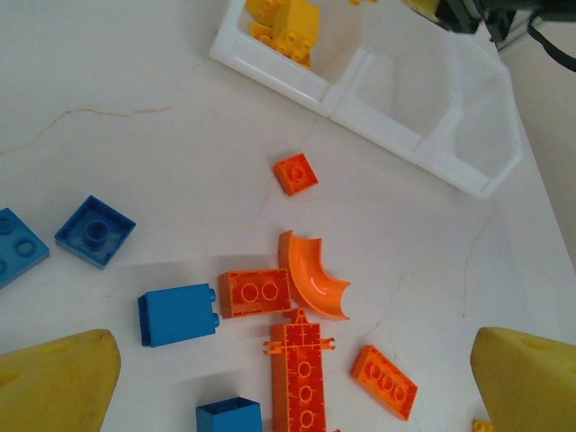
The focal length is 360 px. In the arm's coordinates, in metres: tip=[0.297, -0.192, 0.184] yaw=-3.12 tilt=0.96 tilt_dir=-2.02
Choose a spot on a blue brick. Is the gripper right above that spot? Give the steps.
Blue brick: at (96, 229)
Spot straight below the gripper: (155, 352)
Gap right in the image ≈ -0.046 m
Gap up in the image ≈ 0.070 m
Image right, in the arm's axes = (cos(yaw), sin(yaw)) = (cos(-3.12), sin(-3.12)) = (-1.000, -0.022)
Image up, in the arm's axes = (-sin(yaw), cos(yaw)) = (0.022, -1.000)
Move = gap right × image right + gap up × image up = -0.046 × (-1.000, -0.022) + 0.070 × (0.022, -1.000) = (0.048, -0.069) m
Target = tip + move = (0.297, -0.192) + (0.048, -0.069) = (0.345, -0.261) m
Length of the move = √(0.048² + (-0.069)²) = 0.084 m
Lined up (within 0.02 m)? 0.084 ≥ 0.02, so no
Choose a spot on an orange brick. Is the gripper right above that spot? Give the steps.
Orange brick: at (374, 373)
Spot straight below the gripper: (155, 352)
Gap right in the image ≈ 0.182 m
Gap up in the image ≈ -0.017 m
Image right, in the arm's axes = (cos(yaw), sin(yaw)) = (cos(-3.12), sin(-3.12)) = (-1.000, -0.022)
Image up, in the arm's axes = (-sin(yaw), cos(yaw)) = (0.022, -1.000)
Move = gap right × image right + gap up × image up = 0.182 × (-1.000, -0.022) + (-0.017) × (0.022, -1.000) = (-0.182, 0.013) m
Target = tip + move = (0.297, -0.192) + (-0.182, 0.013) = (0.115, -0.179) m
Length of the move = √((-0.182)² + 0.013²) = 0.182 m
Lined up (within 0.02 m)? 0.182 ≥ 0.02, so no
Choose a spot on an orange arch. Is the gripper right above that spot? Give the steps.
Orange arch: at (315, 288)
Spot straight below the gripper: (155, 352)
Gap right in the image ≈ 0.118 m
Gap up in the image ≈ 0.048 m
Image right, in the arm's axes = (cos(yaw), sin(yaw)) = (cos(-3.12), sin(-3.12)) = (-1.000, -0.022)
Image up, in the arm's axes = (-sin(yaw), cos(yaw)) = (0.022, -1.000)
Move = gap right × image right + gap up × image up = 0.118 × (-1.000, -0.022) + 0.048 × (0.022, -1.000) = (-0.117, -0.051) m
Target = tip + move = (0.297, -0.192) + (-0.117, -0.051) = (0.180, -0.243) m
Length of the move = √((-0.117)² + (-0.051)²) = 0.128 m
Lined up (within 0.02 m)? 0.128 ≥ 0.02, so no
